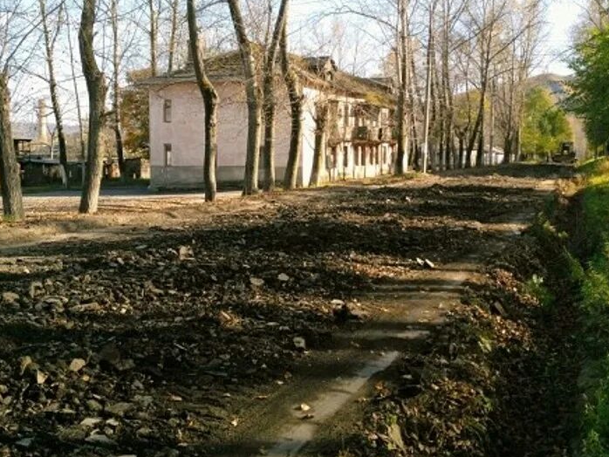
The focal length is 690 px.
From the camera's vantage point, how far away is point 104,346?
20.1 ft

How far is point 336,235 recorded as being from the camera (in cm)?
1302

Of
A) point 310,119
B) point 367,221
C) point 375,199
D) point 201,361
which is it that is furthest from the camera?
point 310,119

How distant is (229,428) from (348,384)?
1334 mm

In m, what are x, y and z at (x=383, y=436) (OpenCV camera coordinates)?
(0.55, 1.44, 4.89)

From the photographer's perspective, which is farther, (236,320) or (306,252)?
(306,252)

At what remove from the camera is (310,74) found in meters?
31.0

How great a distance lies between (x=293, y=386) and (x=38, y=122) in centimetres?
4585

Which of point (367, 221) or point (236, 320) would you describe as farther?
point (367, 221)

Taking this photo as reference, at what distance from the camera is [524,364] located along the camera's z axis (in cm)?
744

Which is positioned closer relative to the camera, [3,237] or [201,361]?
[201,361]

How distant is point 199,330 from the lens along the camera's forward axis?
6.91 m

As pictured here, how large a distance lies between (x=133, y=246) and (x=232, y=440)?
783 cm

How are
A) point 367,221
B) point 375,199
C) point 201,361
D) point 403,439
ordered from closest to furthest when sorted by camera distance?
1. point 403,439
2. point 201,361
3. point 367,221
4. point 375,199

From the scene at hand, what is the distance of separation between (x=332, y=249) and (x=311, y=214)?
547 centimetres

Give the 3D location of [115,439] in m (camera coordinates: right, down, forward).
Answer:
(-1.20, 1.34, 4.55)

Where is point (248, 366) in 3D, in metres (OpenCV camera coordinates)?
(-0.49, 1.20, 6.14)

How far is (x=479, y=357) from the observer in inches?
273

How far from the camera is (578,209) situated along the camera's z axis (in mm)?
22361

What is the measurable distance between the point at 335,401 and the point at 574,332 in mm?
4308

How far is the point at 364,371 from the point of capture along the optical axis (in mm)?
6259

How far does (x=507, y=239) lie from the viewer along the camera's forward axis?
14.4m

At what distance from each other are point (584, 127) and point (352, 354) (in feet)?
156
